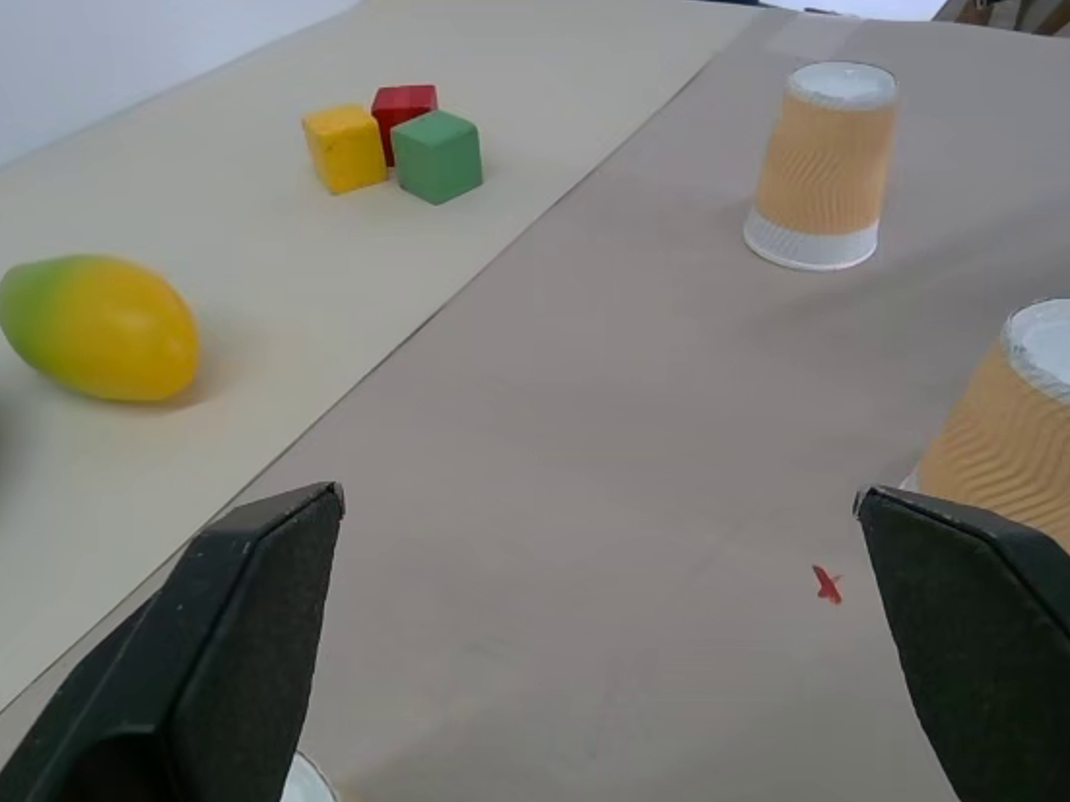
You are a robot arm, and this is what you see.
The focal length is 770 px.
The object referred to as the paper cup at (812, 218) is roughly 102 mm long.
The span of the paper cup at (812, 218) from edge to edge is 61 mm.
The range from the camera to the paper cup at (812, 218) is 397 mm.
